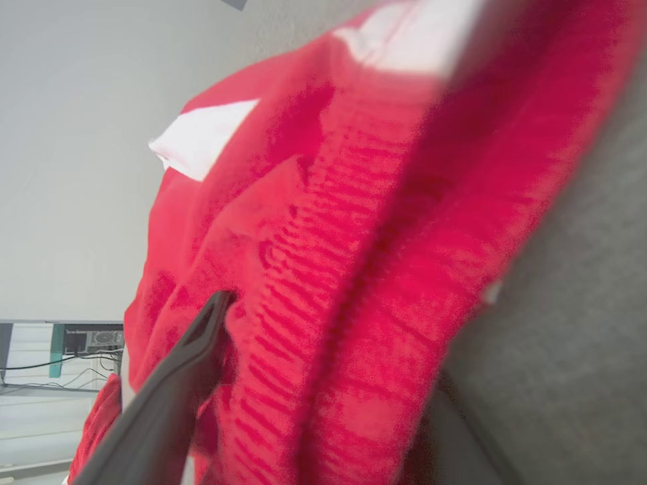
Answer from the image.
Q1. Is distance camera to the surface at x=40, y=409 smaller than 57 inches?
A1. No.

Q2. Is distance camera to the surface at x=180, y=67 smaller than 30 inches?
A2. Yes.

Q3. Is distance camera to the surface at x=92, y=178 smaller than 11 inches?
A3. No.

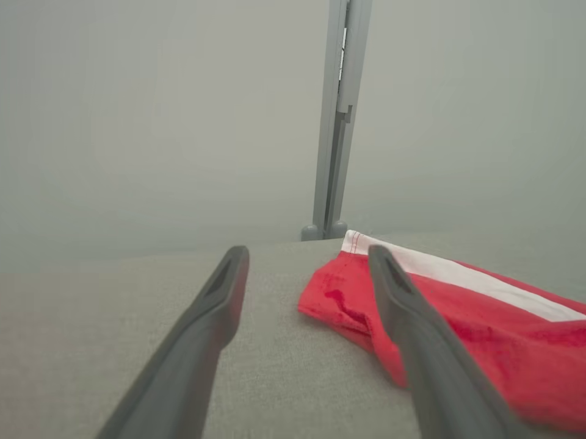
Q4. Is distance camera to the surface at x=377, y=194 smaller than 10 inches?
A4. No.

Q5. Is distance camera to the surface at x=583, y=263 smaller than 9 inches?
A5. No.

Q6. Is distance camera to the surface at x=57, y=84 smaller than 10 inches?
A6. No.

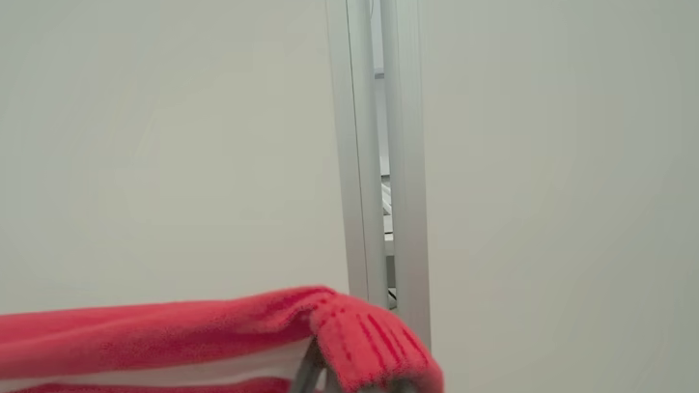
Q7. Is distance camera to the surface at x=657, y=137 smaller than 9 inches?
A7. No.

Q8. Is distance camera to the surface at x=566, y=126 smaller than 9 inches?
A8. No.

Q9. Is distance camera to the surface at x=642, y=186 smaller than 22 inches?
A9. Yes.

